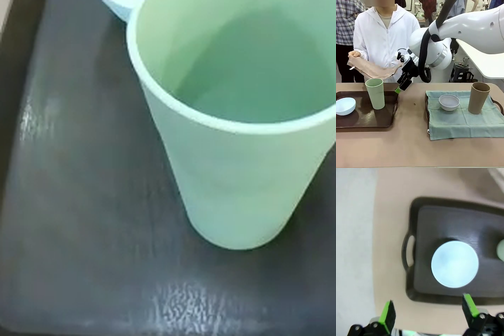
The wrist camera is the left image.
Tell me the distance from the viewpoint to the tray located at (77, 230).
Approx. 314 mm
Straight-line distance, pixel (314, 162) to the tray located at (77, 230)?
Approx. 169 mm
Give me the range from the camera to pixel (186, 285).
Approx. 290 mm
